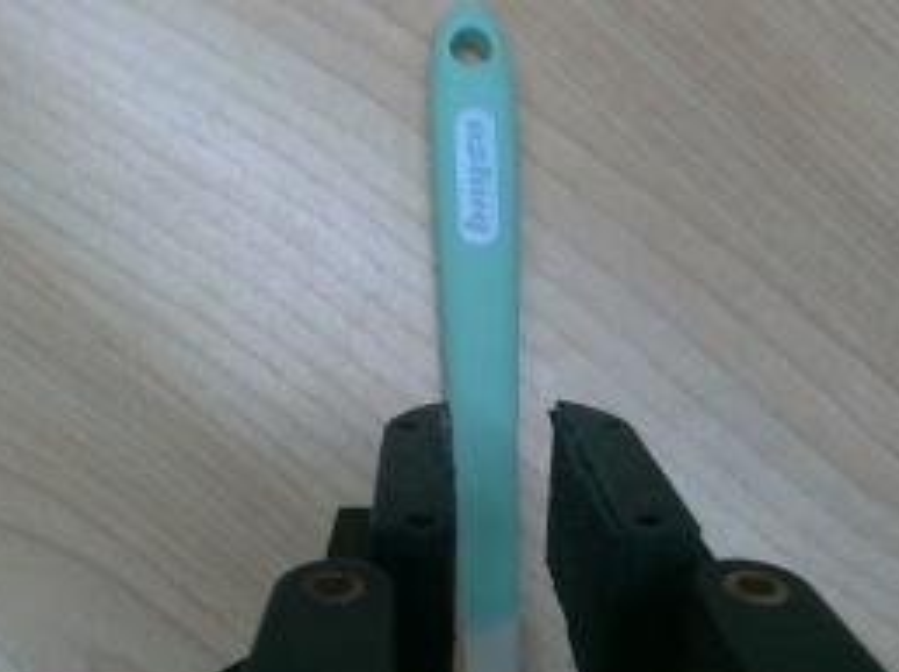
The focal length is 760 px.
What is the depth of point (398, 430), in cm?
9.8
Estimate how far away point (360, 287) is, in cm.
13.5
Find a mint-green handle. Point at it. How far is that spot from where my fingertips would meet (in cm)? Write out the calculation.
Where the fingertips would meet: at (497, 461), depth ≈ 11.2 cm
Mint-green handle: at (472, 113), depth ≈ 13.1 cm
Ahead = object depth − fingertip depth = 13.1 − 11.2 = 1.9 cm
Right of the fingertips ≈ -0.3 cm
Down from the fingertips ≈ -5.9 cm
Distance = √(ahead² + right² + down²) = √(1.9² + (-0.3)² + (-5.9)²) = 6.2 cm
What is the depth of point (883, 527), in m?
0.137
